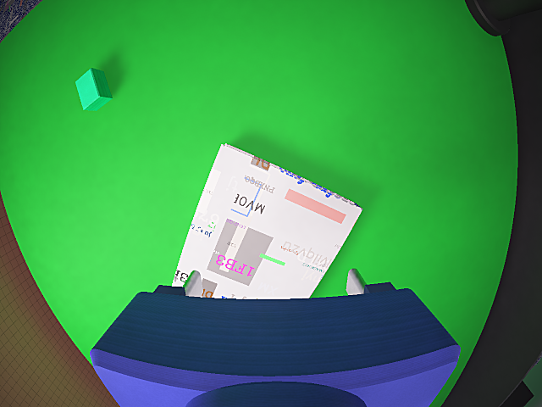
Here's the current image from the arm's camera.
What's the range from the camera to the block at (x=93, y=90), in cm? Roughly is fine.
18 centimetres
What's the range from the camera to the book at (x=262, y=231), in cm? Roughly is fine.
23 centimetres
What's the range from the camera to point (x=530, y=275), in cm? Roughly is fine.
27 centimetres
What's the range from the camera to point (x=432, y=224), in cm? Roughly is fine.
26 centimetres
